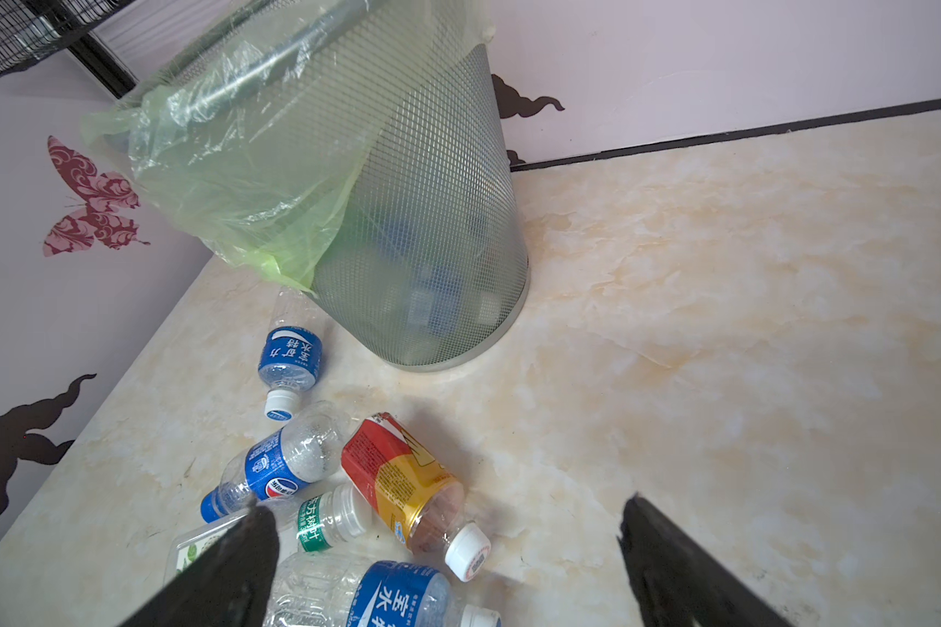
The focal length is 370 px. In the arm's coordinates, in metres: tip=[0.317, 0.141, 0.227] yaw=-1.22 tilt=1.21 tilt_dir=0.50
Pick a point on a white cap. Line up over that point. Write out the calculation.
White cap: at (469, 549)
Going straight down, the gripper lands at: (561, 598)
Offset right in the image ≈ -0.049 m
Offset up in the image ≈ 0.024 m
Image right, in the arm's axes = (cos(yaw), sin(yaw)) = (cos(-1.22), sin(-1.22)) = (0.344, -0.939)
Image up, in the arm's axes = (-sin(yaw), cos(yaw)) = (0.939, 0.344)
Move = offset right * image right + offset up * image up = -0.049 * (0.344, -0.939) + 0.024 * (0.939, 0.344) = (0.006, 0.054) m
Target = tip + move = (0.317, 0.141) + (0.006, 0.054) = (0.323, 0.195) m
Distance to move = sqrt(0.006^2 + 0.054^2) = 0.054 m
Already lined up (within 0.02 m)? 0.054 >= 0.02, so no
